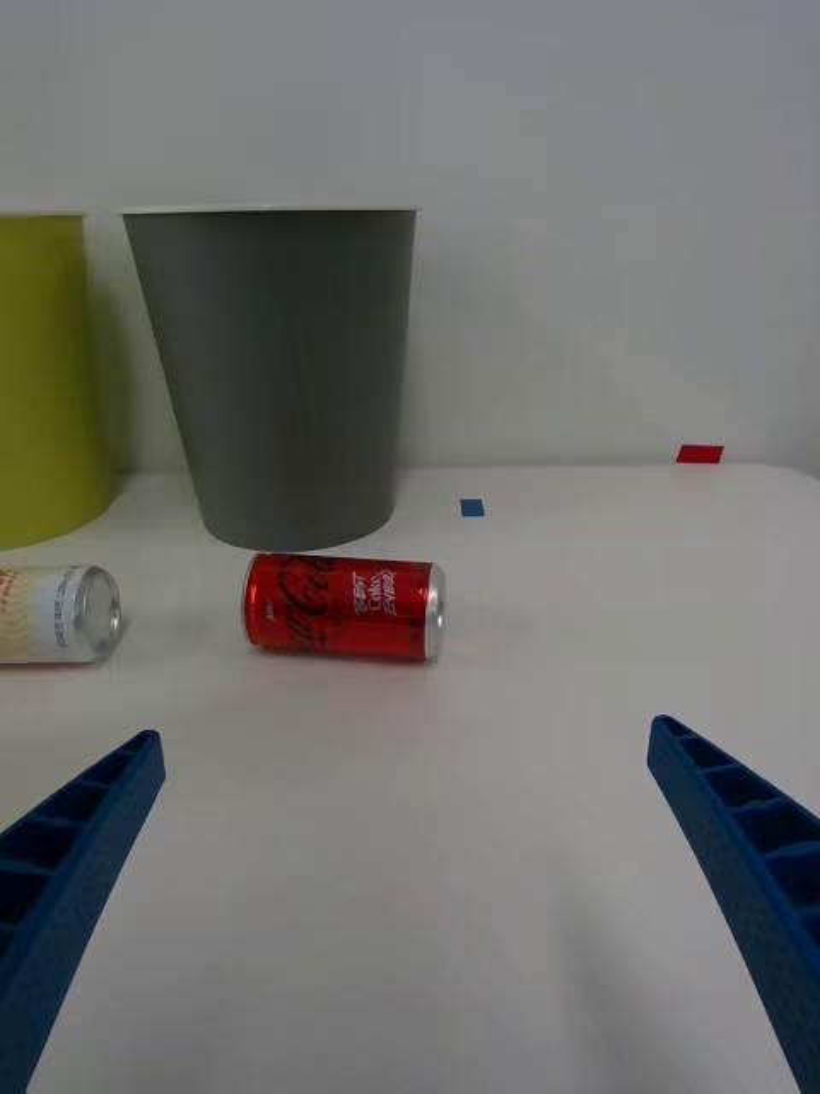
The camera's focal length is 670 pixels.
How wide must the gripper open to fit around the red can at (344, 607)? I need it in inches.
2.1 in
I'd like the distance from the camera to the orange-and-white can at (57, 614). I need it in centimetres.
34.4 cm
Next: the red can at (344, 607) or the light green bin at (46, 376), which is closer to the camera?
the red can
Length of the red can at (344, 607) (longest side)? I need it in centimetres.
10.5 cm
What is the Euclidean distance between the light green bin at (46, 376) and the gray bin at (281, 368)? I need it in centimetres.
18.3 cm
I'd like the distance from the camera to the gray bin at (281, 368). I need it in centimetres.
43.2 cm
